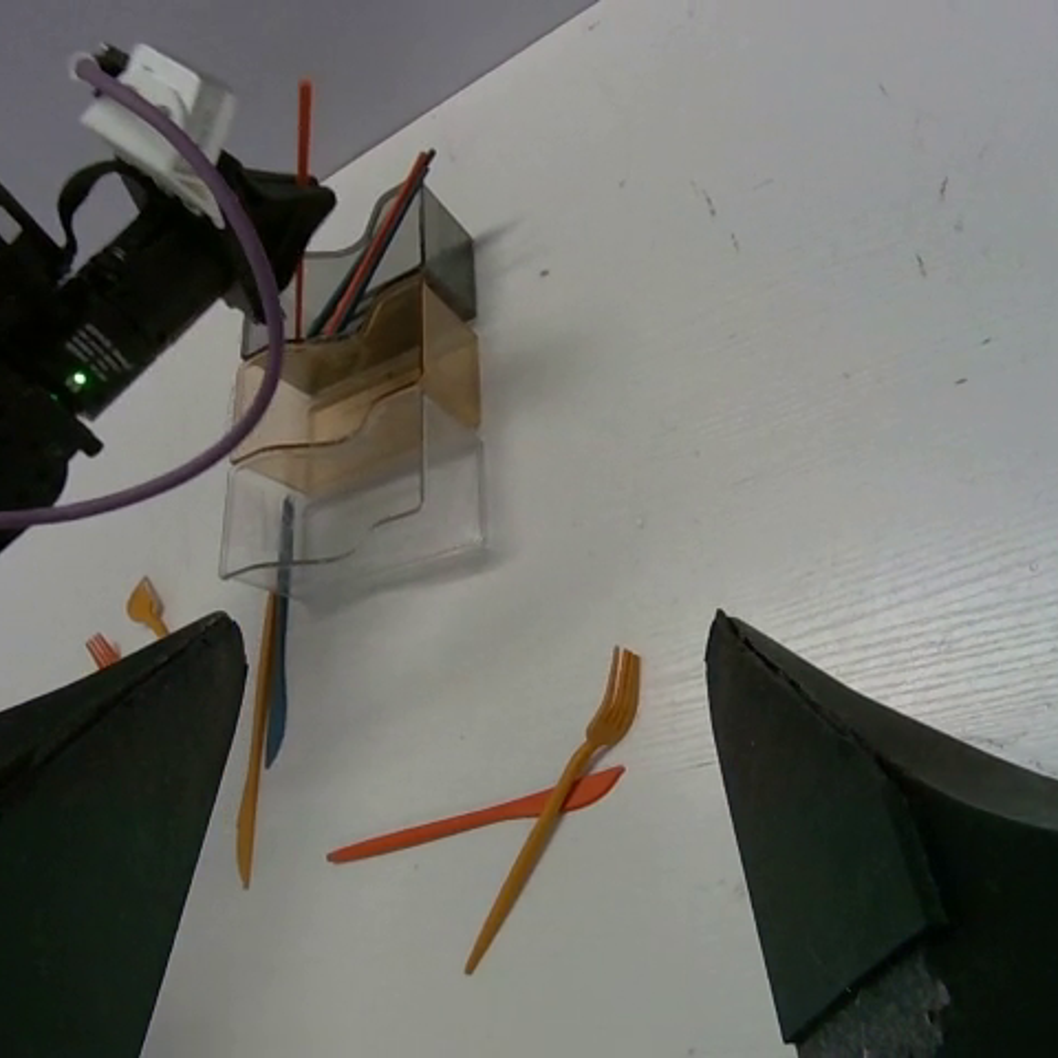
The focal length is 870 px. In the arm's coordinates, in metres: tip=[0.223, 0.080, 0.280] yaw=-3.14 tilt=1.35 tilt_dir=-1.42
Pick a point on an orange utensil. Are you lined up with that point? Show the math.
Orange utensil: pixel (589, 787)
Where the gripper would land if lowered straight down: (851, 806)
Gap right in the picture ≈ -0.121 m
Gap up in the picture ≈ 0.017 m
Picture right, in the arm's axes = (cos(yaw), sin(yaw)) = (cos(-3.14), sin(-3.14)) = (-1.000, -0.002)
Picture up, in the arm's axes = (-sin(yaw), cos(yaw)) = (0.002, -1.000)
Move = gap right × picture right + gap up × picture up = -0.121 × (-1.000, -0.002) + 0.017 × (0.002, -1.000) = (0.121, -0.017) m
Target = tip + move = (0.223, 0.080) + (0.121, -0.017) = (0.344, 0.063) m
Length of the move = √(0.121² + (-0.017)²) = 0.122 m
Lined up (within 0.02 m)? 0.122 ≥ 0.02, so no
